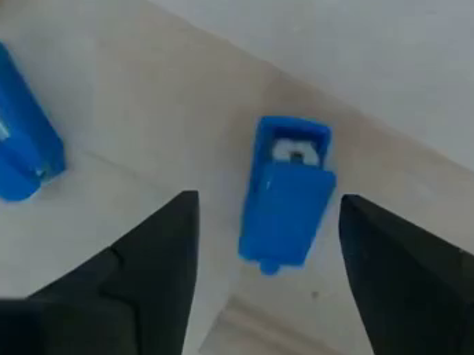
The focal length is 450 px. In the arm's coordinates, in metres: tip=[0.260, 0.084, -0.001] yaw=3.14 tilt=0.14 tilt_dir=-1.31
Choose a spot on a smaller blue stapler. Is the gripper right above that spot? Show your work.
Smaller blue stapler: pixel (286, 190)
Spot straight below the gripper: (272, 210)
Error right in the image ≈ 0.002 m
Error up in the image ≈ 0.008 m
Image right, in the arm's axes = (cos(yaw), sin(yaw)) = (cos(3.14), sin(3.14)) = (-1.000, 0.002)
Image up, in the arm's axes = (-sin(yaw), cos(yaw)) = (-0.002, -1.000)
Move = error right * image right + error up * image up = 0.002 * (-1.000, 0.002) + 0.008 * (-0.002, -1.000) = (-0.002, -0.008) m
Goal = tip + move = (0.260, 0.084) + (-0.002, -0.008) = (0.258, 0.076) m
Distance to move = sqrt((-0.002)^2 + (-0.008)^2) = 0.008 m
Lined up (within 0.02 m)? 0.008 < 0.02, so yes
